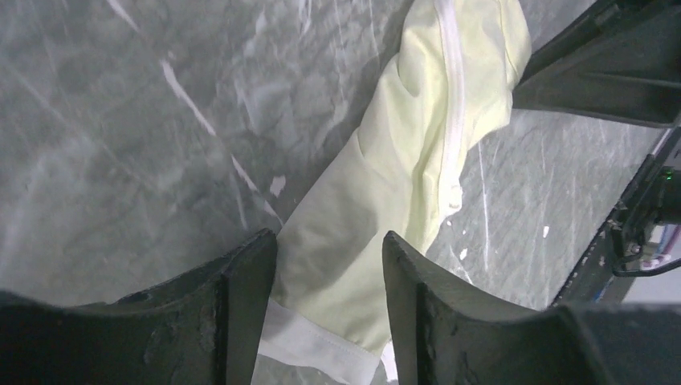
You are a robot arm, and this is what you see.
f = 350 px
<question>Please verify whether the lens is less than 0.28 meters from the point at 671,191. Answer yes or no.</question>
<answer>no</answer>
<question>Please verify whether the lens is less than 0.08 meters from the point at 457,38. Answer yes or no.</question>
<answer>no</answer>
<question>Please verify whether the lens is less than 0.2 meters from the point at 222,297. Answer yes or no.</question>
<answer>yes</answer>
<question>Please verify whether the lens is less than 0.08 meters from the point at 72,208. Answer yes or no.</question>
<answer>no</answer>
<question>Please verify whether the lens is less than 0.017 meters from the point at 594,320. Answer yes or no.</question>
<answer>no</answer>
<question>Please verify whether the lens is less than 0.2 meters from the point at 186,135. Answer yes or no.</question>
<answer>yes</answer>
